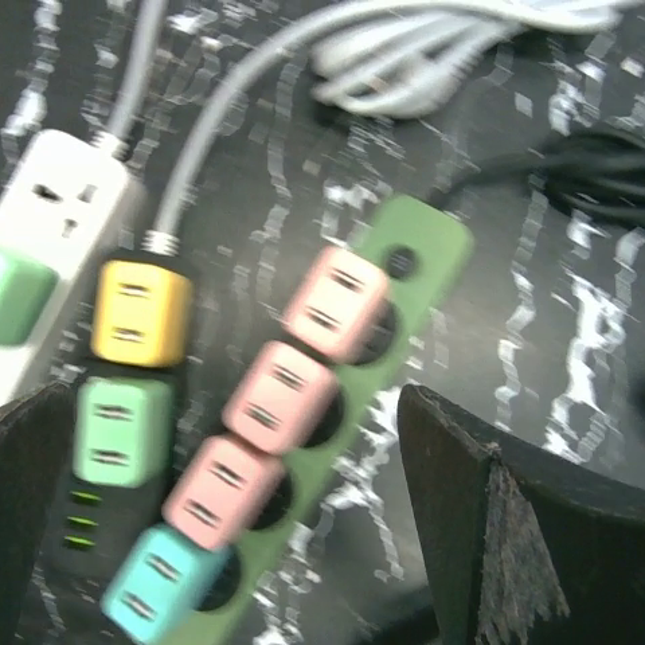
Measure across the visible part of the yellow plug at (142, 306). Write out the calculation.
Physical size: about 4.1 cm
Edges: (135, 364), (149, 263)
Apparent size = sqrt((149 - 135)^2 + (364 - 263)^2) = 102 px
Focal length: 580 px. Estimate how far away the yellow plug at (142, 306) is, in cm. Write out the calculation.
Distance from the camera = focal length * physical size / apparent size = 580 * 4.1 / 102 = 23.3 cm
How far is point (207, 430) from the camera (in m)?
0.306
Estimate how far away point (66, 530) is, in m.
0.277
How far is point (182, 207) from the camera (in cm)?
31.1
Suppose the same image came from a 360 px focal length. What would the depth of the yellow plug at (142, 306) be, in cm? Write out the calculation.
Distance from the camera = focal length * physical size / apparent size = 360 * 4.1 / 102 = 14.5 cm
